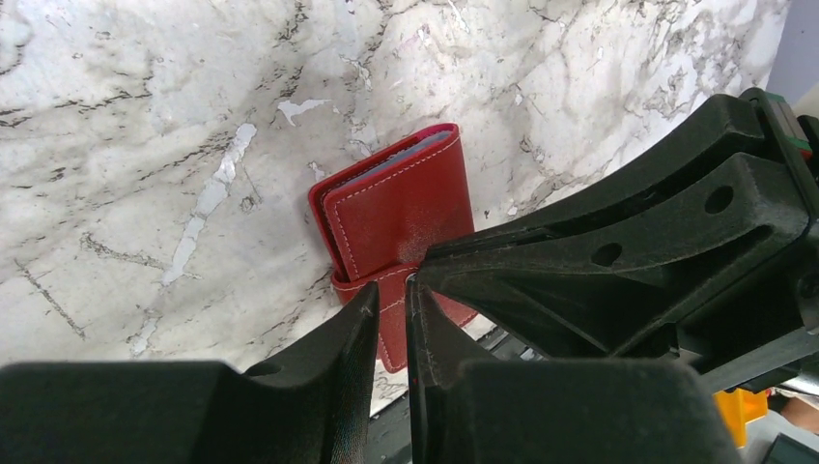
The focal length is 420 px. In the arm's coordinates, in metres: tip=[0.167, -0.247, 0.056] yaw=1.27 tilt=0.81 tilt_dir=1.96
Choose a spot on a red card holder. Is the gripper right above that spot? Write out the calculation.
Red card holder: at (390, 207)
Going straight down, the gripper lands at: (346, 259)
Gap right in the picture ≈ 0.020 m
Gap up in the picture ≈ 0.020 m
Picture right, in the arm's axes = (cos(yaw), sin(yaw)) = (cos(1.27), sin(1.27)) = (0.296, 0.955)
Picture up, in the arm's axes = (-sin(yaw), cos(yaw)) = (-0.955, 0.296)
Move = gap right × picture right + gap up × picture up = 0.020 × (0.296, 0.955) + 0.020 × (-0.955, 0.296) = (-0.013, 0.025) m
Goal = tip + move = (0.167, -0.247) + (-0.013, 0.025) = (0.154, -0.222) m
Distance to move = √((-0.013)² + 0.025²) = 0.028 m
Lined up (within 0.02 m)? 0.028 ≥ 0.02, so no
